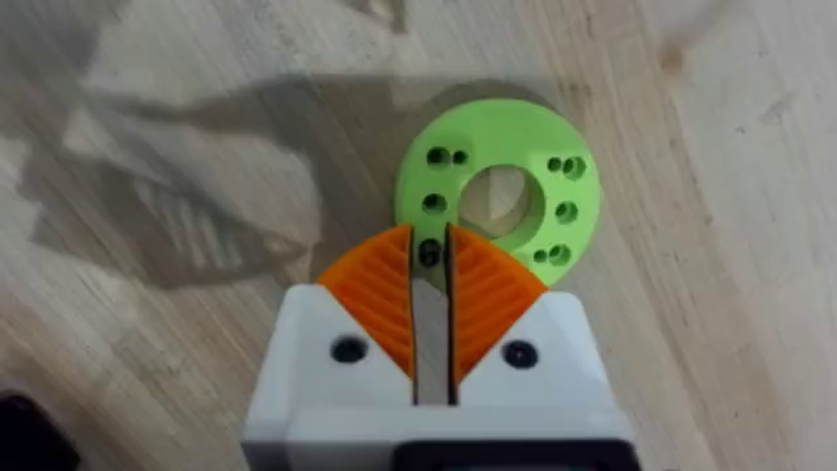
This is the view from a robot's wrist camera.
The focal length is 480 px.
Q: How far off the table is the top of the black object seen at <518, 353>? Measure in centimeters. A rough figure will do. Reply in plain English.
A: It reaches 12 centimetres.
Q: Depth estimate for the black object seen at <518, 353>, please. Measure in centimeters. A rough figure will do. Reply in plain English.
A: 11 centimetres.
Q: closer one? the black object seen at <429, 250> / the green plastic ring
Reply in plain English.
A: That would be the black object.
